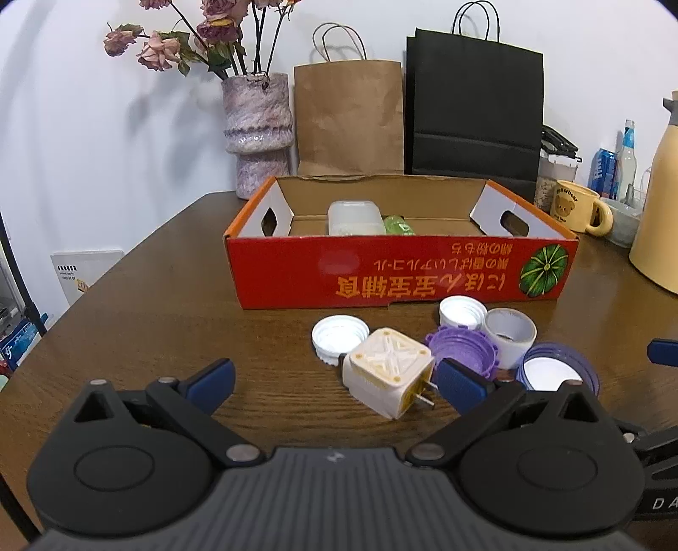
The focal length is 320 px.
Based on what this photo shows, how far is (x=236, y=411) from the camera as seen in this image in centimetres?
18.4

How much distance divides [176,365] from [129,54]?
31.43 inches

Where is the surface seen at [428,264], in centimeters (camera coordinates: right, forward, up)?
(7.6, 25.3, 1.5)

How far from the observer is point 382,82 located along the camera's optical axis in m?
0.497

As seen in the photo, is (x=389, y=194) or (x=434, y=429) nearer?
(x=434, y=429)

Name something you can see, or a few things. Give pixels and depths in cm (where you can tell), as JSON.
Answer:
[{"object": "white cap", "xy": [340, 336], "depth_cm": 22.5}, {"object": "red cardboard box", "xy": [382, 271], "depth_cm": 25.7}, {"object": "wooden table", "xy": [149, 305], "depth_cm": 28.7}, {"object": "grey tape roll", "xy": [511, 335]}, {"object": "purple lid", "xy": [462, 349], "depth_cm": 20.8}, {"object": "blue lid", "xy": [557, 370], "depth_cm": 19.5}]

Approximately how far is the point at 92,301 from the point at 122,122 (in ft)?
1.952

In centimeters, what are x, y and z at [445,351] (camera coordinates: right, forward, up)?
(7.5, 20.6, -4.7)

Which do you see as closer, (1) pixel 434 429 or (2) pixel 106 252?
(1) pixel 434 429

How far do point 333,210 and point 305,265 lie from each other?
151 mm

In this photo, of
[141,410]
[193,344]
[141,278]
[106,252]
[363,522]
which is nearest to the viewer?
[363,522]

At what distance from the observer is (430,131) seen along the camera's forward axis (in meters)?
0.491

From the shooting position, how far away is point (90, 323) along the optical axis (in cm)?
25.6

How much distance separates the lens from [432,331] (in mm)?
249

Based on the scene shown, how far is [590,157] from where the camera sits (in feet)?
1.822

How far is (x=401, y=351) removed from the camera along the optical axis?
18.5 centimetres

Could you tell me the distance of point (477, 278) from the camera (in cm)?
26.3

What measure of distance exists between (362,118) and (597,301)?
485mm
